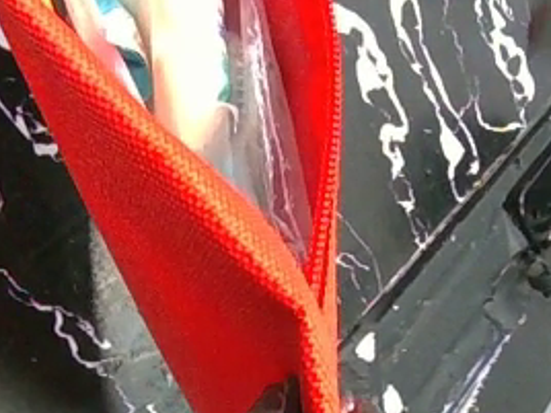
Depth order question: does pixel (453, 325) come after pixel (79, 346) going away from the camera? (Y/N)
Y
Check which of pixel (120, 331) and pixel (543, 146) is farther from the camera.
pixel (543, 146)
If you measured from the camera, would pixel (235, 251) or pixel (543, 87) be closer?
pixel (235, 251)
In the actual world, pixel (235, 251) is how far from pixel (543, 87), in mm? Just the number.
360
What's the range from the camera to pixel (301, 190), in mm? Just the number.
166
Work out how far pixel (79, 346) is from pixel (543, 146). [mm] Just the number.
292
